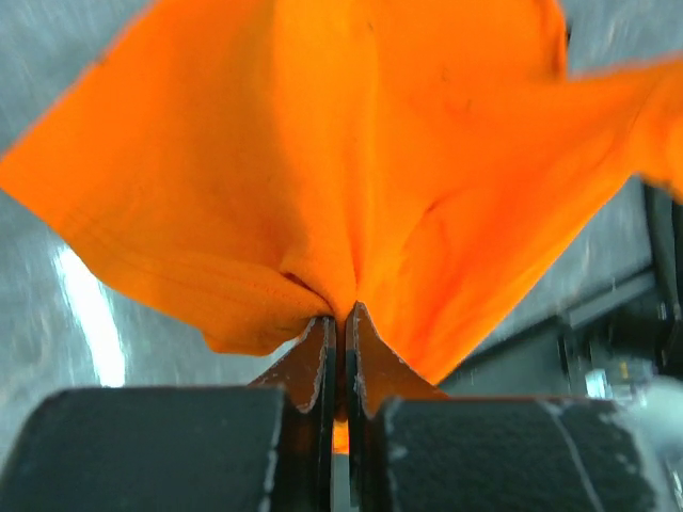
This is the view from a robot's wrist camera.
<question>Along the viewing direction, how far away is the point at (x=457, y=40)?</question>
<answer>Approx. 0.357 m</answer>
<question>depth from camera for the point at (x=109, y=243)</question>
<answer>Approx. 0.273 m</answer>
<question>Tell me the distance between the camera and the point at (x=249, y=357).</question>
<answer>Approx. 0.348 m</answer>
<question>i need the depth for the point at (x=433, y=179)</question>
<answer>Approx. 0.338 m</answer>
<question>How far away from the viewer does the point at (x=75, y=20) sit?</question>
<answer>Approx. 0.277 m</answer>
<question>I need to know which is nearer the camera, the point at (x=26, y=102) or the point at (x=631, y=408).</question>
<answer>The point at (x=26, y=102)</answer>
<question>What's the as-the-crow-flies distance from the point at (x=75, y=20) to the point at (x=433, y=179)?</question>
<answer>Approx. 0.277 m</answer>
